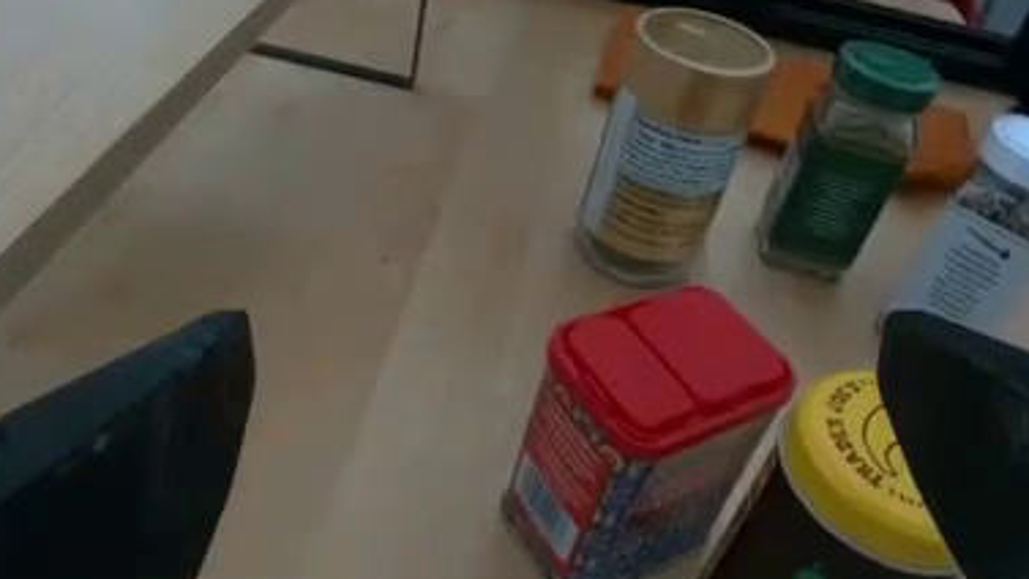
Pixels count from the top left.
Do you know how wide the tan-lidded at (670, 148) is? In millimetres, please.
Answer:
55 millimetres
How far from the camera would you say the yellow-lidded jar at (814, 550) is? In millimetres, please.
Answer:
201 millimetres
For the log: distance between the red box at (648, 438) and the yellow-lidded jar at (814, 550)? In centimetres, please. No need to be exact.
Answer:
5 centimetres
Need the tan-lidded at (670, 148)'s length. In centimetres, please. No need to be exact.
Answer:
12 centimetres
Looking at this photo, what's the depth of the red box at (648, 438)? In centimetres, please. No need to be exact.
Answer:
23 centimetres
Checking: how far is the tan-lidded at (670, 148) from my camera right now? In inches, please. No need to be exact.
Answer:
14 inches
